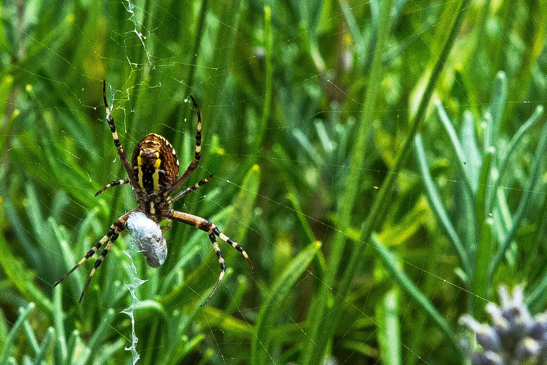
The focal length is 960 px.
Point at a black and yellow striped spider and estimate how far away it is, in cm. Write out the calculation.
Pixel: (155, 192)
Edges: (104, 80), (201, 305)
Span in the image = √((201 - 104)² + (305 - 80)²) = 245 px
Physical span ≈ 4.3 cm
Depth = focal length × physical span / span in the image = 960 × 4.3 / 245 = 16.8 cm
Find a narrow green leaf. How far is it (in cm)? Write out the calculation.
Pixel: (267, 77)
Edges: (254, 157), (269, 7)
Span in the image = √((269 - 254)² + (157 - 7)²) = 151 px
Physical span ≈ 2.6 cm
Depth = focal length × physical span / span in the image = 960 × 2.6 / 151 = 16.5 cm
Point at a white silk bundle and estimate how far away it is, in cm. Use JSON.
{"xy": [148, 238], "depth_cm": 15.4}
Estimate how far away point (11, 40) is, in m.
0.188
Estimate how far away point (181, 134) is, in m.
0.161
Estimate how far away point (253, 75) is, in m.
0.216
